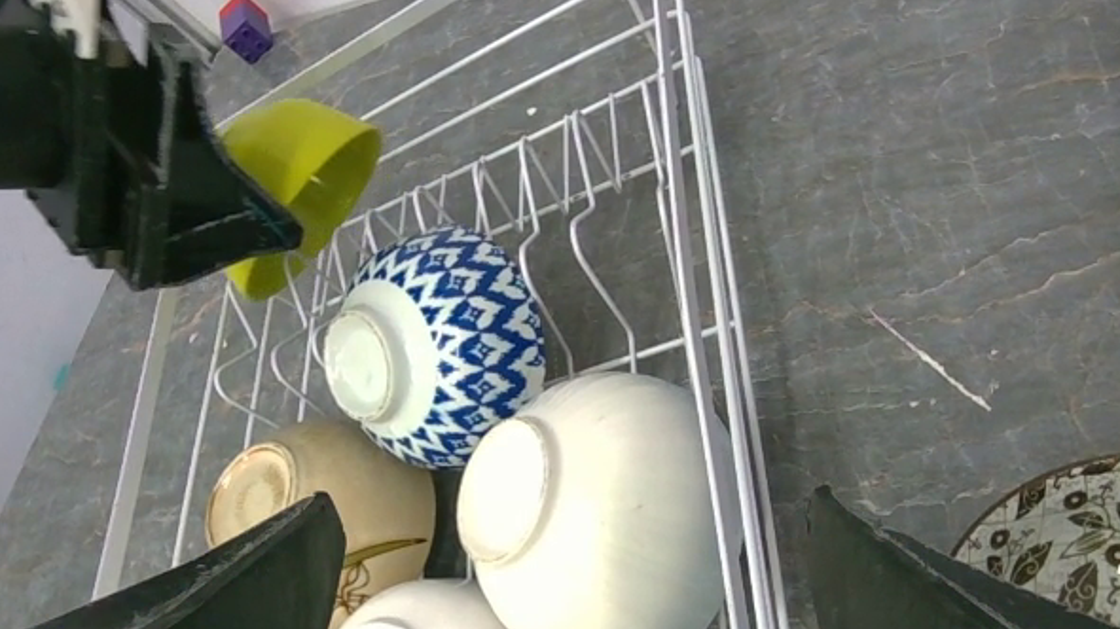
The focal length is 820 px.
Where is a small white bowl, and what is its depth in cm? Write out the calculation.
Position in the image: (586, 521)
Endpoints: (467, 550), (710, 509)
Span in the image = √((710 - 467)² + (550 - 509)²) = 246 px
Real span ≈ 8.7 cm
Distance = focal length × real span / span in the image = 820 × 8.7 / 246 = 29.0 cm
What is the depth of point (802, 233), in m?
0.384
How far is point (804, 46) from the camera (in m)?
0.426
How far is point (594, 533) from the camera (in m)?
0.268
